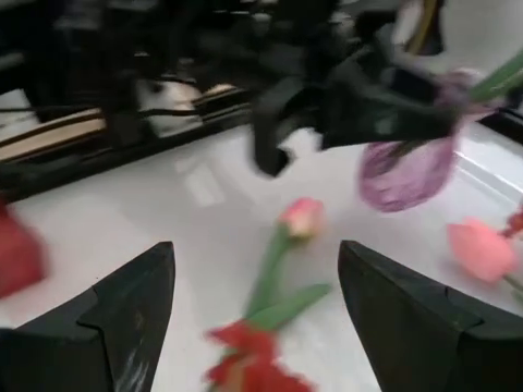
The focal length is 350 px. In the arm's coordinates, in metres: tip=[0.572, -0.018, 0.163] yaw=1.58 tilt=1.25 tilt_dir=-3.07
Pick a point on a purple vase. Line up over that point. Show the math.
Purple vase: at (396, 186)
Where the gripper would land: below the image
Offset right in the image ≈ 0.100 m
Offset up in the image ≈ 0.131 m
Image right, in the arm's axes = (cos(yaw), sin(yaw)) = (cos(1.58), sin(1.58)) = (-0.009, 1.000)
Image up, in the arm's axes = (-sin(yaw), cos(yaw)) = (-1.000, -0.009)
Move = offset right × image right + offset up × image up = 0.100 × (-0.009, 1.000) + 0.131 × (-1.000, -0.009) = (-0.132, 0.099) m
Goal = tip + move = (0.572, -0.018) + (-0.132, 0.099) = (0.440, 0.081) m
Length of the move = √((-0.132)² + 0.099²) = 0.165 m
Already lined up (within 0.02 m)? 0.165 ≥ 0.02, so no
